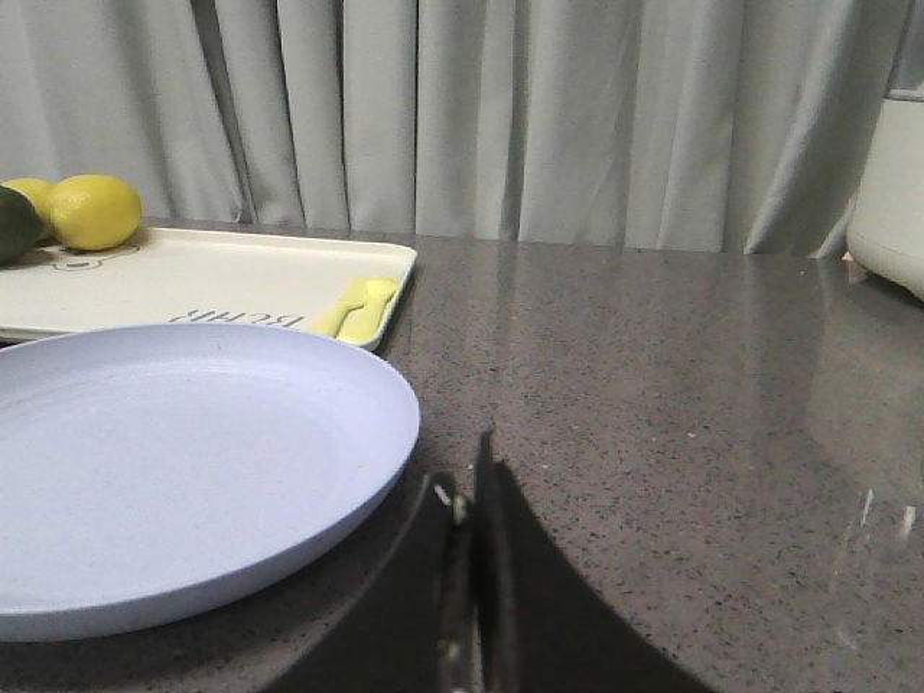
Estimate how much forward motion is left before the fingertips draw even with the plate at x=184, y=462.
Roughly 178 mm.
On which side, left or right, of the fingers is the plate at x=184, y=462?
I'd say left.
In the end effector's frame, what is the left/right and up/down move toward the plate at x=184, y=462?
Shift 126 mm to the left and 96 mm down.
